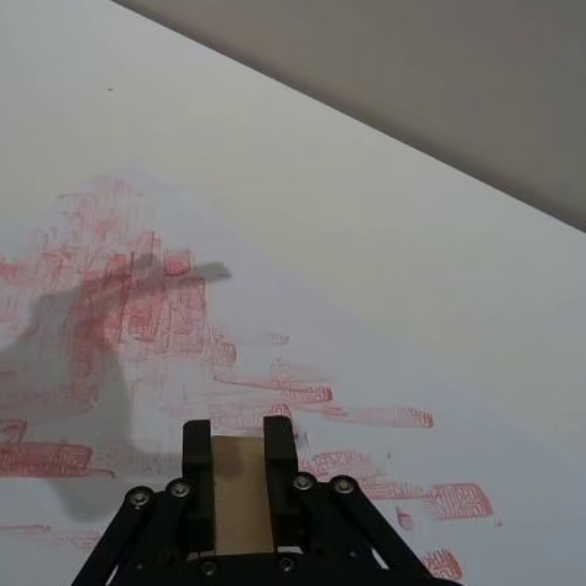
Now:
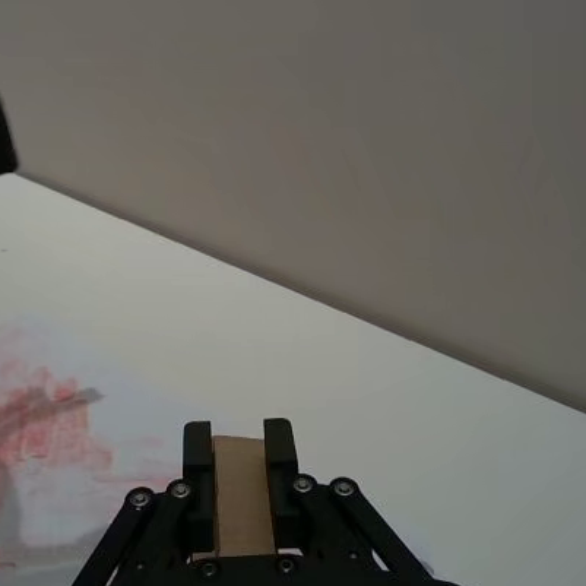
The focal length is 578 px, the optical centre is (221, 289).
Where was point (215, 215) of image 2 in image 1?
[374, 66]
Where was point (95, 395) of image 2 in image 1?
[219, 272]
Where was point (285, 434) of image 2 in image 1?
on the gripper
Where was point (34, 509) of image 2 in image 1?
[138, 405]
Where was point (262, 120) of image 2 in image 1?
out of view
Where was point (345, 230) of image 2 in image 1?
[571, 92]
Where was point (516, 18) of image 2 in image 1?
out of view
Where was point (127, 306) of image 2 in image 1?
[255, 169]
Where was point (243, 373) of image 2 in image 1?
[404, 268]
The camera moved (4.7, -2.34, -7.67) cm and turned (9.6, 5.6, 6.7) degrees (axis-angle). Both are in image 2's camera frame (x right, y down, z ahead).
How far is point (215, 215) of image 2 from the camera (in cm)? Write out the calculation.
In image 1: (374, 66)
Lens distortion: small
With the camera's turn undone = (374, 66) rotated by (-9.6, -5.6, -6.7) degrees = (289, 162)
Parallax in x = 289 - 215 = 74 px
Pixels from centre = 289 - 221 = 68 px
Depth = (focal length × move right - pixels from centre × move ahead) / parallax = (578 × 4.7 - 68 × (-7.67)) / 74 = (2716.6 - (-521.56)) / 74 = 3238.16 / 74 = 43.8 cm
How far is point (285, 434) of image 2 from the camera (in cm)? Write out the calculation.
In image 1: it moves with the camera, so can't triangulate
Depth by eye ≈ 16.0 cm
